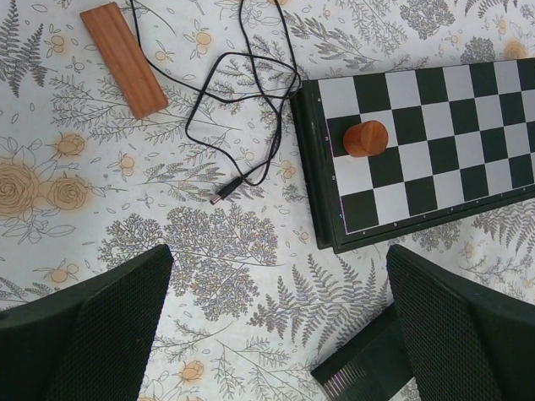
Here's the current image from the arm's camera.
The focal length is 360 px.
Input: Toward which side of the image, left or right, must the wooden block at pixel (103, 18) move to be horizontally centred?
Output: right
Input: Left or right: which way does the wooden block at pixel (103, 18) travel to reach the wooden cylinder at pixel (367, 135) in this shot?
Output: right
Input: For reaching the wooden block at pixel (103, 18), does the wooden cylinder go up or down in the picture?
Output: up
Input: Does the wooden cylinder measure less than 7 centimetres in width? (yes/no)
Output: Yes
